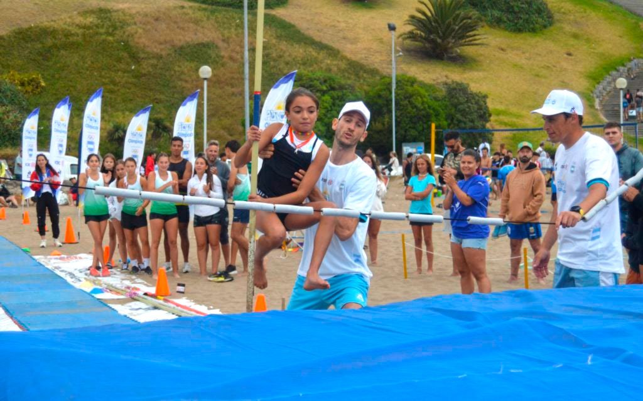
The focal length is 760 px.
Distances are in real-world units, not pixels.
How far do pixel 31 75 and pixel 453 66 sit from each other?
31735mm

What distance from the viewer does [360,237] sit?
15.7ft

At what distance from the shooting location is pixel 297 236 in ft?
49.2

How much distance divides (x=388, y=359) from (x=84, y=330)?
1381 millimetres

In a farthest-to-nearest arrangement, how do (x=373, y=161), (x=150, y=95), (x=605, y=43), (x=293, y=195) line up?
(x=605, y=43), (x=150, y=95), (x=373, y=161), (x=293, y=195)

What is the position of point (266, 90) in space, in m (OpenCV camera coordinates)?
(-3.73, -7.44, 51.53)

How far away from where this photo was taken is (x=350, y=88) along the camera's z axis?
1778 inches

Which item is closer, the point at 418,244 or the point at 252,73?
the point at 418,244

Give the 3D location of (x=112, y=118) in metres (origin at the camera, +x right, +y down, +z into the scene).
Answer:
(-12.63, -4.94, 45.78)

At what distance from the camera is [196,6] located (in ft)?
209

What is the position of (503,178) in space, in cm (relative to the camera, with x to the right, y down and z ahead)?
(491, -59, 2052)

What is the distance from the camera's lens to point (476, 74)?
5962 cm

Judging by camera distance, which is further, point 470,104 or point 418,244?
point 470,104

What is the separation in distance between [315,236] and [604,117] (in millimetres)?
52240

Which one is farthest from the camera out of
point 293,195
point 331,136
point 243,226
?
point 331,136

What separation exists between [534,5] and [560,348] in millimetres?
72693

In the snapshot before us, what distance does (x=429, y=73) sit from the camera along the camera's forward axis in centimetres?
5850

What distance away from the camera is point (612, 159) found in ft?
15.7

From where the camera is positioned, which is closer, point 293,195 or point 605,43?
point 293,195

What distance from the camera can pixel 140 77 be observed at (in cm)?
5153

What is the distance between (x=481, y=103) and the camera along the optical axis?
4744 cm

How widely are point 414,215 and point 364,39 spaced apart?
60159 mm

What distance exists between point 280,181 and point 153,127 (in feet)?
132
